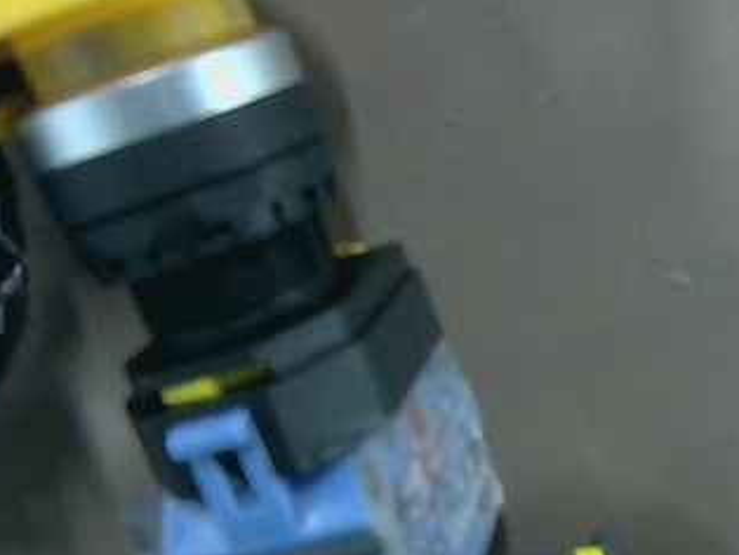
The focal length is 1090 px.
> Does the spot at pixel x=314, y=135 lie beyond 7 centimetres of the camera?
yes
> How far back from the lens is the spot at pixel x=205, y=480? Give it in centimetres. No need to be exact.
11 centimetres
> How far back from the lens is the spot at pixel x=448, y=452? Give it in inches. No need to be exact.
5 inches
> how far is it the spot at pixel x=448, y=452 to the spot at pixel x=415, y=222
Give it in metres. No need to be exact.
0.03 metres
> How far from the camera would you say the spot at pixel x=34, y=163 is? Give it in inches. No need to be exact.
4 inches
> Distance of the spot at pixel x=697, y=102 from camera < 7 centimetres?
no
